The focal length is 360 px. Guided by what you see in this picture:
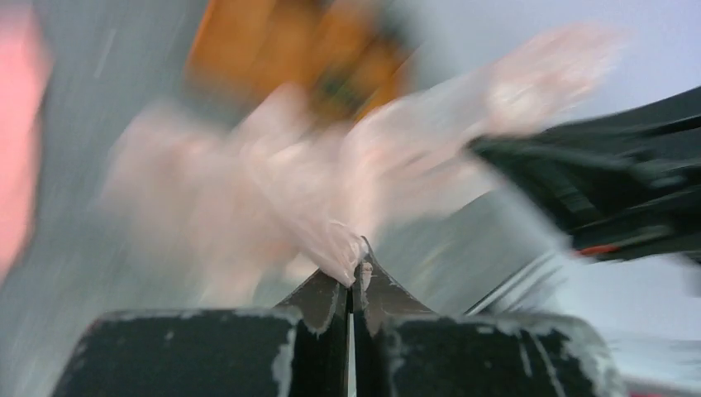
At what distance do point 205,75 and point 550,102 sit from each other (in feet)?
1.495

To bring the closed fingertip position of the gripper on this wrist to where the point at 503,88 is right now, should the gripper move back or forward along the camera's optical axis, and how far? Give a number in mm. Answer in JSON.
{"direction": "forward", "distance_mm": 34}

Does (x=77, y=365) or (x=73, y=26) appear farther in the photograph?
(x=73, y=26)

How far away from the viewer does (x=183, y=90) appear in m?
0.472

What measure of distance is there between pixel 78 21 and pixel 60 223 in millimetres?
250

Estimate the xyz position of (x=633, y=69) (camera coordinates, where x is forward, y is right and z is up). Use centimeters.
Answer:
(58.4, 45.9, 21.4)

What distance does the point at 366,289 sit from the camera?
8.9 cm

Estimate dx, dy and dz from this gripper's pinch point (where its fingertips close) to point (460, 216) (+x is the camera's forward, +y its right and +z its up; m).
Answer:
(0.521, 0.197, -0.013)

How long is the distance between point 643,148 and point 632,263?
0.662 m

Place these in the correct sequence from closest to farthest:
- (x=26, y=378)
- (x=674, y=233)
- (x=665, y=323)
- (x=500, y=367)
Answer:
(x=500, y=367) < (x=674, y=233) < (x=26, y=378) < (x=665, y=323)

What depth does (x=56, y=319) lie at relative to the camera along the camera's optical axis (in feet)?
1.146

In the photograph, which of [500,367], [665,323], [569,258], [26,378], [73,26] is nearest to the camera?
[500,367]

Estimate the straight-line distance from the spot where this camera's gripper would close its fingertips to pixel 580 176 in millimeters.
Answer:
128

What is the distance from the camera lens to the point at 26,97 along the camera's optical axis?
35.9 cm

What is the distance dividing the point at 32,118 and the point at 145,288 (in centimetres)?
20.6

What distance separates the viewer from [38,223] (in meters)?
0.361

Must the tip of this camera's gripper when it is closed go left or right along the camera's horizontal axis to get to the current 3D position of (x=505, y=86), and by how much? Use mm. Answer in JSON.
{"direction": "right", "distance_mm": 79}

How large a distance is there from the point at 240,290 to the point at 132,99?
271mm

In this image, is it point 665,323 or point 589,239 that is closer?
point 589,239

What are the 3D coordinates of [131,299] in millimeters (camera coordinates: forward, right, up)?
(384, -243, -109)

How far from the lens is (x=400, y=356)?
31mm

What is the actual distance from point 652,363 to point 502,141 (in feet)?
1.379

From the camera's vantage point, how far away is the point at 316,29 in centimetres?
59.4

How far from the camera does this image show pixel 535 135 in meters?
0.191

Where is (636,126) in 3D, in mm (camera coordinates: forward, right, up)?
(168, 133, 35)

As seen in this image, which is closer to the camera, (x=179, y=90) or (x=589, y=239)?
(x=589, y=239)

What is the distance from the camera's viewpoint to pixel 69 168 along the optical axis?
0.387 meters
